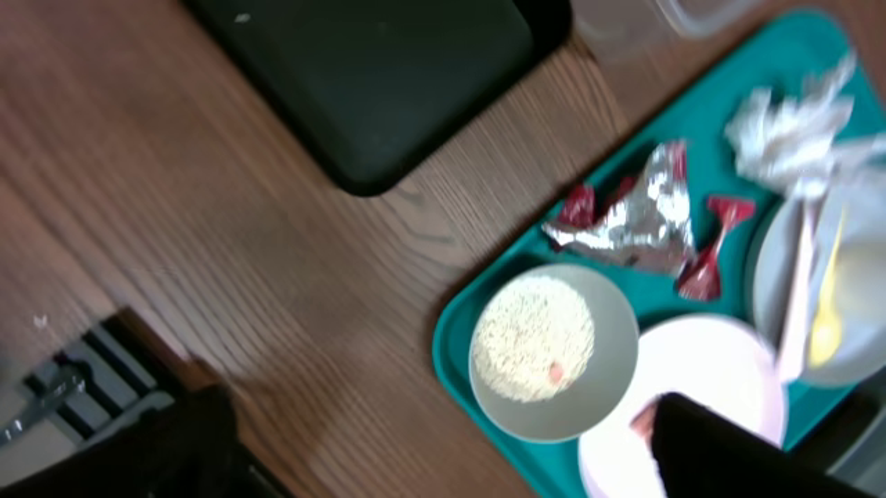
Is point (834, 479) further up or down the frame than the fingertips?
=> Point (834, 479) is further down in the frame.
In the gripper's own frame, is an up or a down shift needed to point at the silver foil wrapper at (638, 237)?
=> To aim directly at the silver foil wrapper at (638, 237), the end effector must shift, in its own frame, down.
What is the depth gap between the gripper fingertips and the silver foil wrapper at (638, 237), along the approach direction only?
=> 0.219 m in the pointing direction.
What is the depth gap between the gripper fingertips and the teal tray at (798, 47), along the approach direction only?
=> 0.325 m in the pointing direction.
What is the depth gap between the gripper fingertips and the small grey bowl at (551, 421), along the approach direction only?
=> 0.162 m in the pointing direction.
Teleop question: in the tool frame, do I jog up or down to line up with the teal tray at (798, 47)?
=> In the tool frame, pointing straight at the teal tray at (798, 47) requires the gripper to move up.
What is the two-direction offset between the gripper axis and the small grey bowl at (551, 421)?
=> The in-plane displacement from the gripper axis to the small grey bowl at (551, 421) amounts to 0.077 m right and 0.177 m down.
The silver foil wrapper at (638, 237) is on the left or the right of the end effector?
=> Easy: right.
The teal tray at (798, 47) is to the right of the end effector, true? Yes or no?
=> yes
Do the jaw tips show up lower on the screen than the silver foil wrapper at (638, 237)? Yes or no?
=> Yes.
